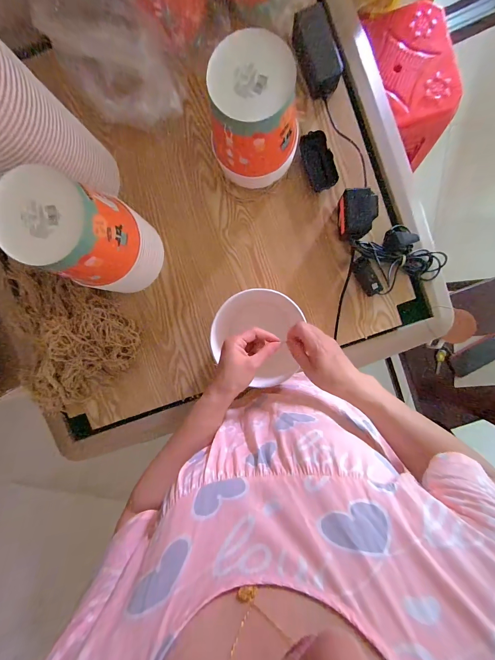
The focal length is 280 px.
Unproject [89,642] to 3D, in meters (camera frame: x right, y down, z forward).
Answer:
(-0.121, 0.240, 0.215)

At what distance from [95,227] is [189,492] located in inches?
13.91

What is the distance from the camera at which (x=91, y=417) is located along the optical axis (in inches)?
24.60

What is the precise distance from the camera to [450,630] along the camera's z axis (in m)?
0.163

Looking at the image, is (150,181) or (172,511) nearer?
(172,511)

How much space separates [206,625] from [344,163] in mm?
690

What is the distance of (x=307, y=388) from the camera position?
1.537ft

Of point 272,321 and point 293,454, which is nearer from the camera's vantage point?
point 293,454

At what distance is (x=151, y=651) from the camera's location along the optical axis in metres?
0.194

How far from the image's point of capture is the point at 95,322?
0.560 metres

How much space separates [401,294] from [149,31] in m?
0.664

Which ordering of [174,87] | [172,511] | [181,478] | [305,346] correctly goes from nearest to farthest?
1. [172,511]
2. [181,478]
3. [305,346]
4. [174,87]

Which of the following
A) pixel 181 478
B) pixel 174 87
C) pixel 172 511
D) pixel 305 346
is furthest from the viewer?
pixel 174 87

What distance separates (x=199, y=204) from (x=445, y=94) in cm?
69.6

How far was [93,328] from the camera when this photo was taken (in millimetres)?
560

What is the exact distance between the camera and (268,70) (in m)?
0.410

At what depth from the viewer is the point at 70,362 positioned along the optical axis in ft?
1.906

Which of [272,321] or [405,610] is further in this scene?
[272,321]

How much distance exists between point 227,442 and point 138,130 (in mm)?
618

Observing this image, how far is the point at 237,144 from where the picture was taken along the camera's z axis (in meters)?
0.453

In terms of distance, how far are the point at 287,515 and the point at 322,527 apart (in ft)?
0.105

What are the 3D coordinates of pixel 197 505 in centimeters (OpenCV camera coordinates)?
(-5.0, 17.6, 28.0)

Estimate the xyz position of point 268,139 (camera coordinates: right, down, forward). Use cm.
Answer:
(3.4, -30.8, 45.1)
